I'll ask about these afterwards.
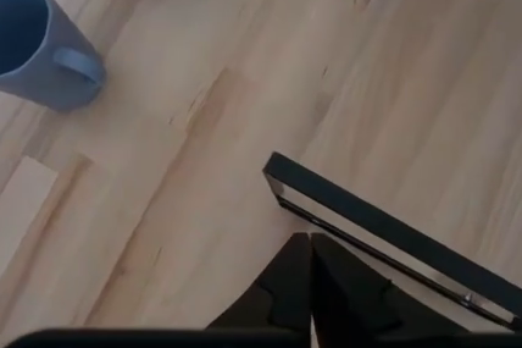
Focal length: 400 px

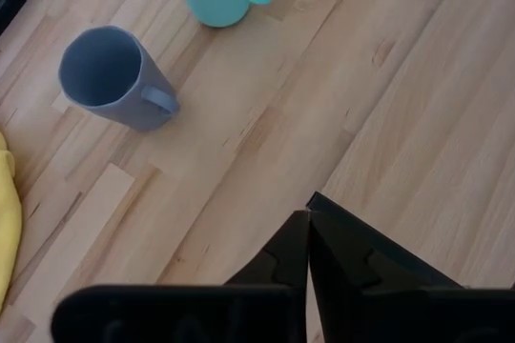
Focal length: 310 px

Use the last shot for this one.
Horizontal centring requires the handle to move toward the right.
